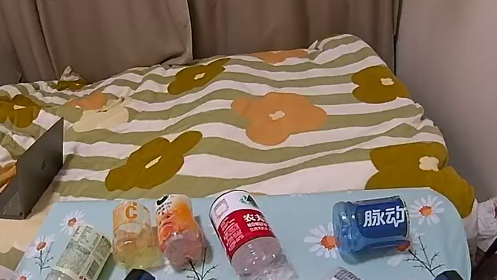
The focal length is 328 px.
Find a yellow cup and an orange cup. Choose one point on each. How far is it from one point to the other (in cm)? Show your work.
Yellow cup: at (135, 235), depth ≈ 38.1 cm
Orange cup: at (180, 237), depth ≈ 37.6 cm
Offset in the image plane ≈ 6.6 cm
Depth offset = 38.1 − 37.6 = 0.5 cm
Distance = √(offset in the image plane² + depth offset²) = √(6.6² + 0.5²) = 6.6 cm
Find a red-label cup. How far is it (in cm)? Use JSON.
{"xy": [249, 233], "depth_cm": 36.7}
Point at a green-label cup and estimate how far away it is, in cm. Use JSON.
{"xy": [77, 259], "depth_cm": 34.8}
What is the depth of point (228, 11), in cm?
138.9
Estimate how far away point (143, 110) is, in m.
1.112
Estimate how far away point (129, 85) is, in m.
1.271
